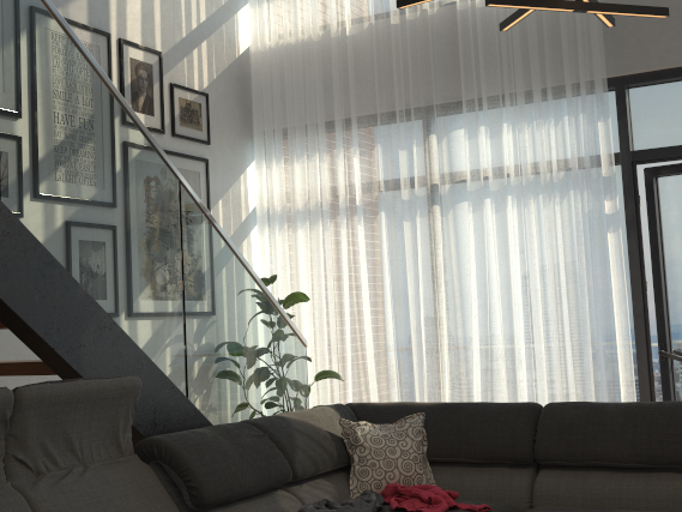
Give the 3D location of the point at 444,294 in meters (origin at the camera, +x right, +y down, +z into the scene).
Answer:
(0.61, 0.23, 6.47)

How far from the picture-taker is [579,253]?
6.13 metres

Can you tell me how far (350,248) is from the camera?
6.74m

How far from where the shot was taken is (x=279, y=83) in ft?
23.0

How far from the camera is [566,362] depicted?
6.15m

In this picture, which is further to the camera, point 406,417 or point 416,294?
point 416,294

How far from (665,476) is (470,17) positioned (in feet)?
10.5

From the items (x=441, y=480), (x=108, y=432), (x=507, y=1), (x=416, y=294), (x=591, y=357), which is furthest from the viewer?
(x=416, y=294)

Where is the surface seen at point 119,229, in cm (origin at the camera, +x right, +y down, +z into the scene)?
(-84, -10, 396)

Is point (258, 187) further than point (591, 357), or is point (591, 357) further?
point (258, 187)

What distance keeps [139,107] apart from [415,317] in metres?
2.08

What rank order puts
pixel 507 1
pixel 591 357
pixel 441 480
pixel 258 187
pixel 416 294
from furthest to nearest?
pixel 258 187, pixel 416 294, pixel 591 357, pixel 441 480, pixel 507 1

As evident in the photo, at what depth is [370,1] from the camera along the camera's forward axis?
6851 mm

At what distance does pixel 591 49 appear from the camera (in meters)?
6.27

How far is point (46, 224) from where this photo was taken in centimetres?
359

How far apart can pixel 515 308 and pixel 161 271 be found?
284cm

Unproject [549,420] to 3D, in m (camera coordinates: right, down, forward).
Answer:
(0.87, 0.68, 4.58)

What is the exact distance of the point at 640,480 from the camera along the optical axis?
4.31m

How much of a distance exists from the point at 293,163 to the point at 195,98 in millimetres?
785

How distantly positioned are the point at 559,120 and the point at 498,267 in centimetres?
92

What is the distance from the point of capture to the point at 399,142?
662cm

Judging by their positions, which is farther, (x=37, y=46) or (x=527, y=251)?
(x=527, y=251)

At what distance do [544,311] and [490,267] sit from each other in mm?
417
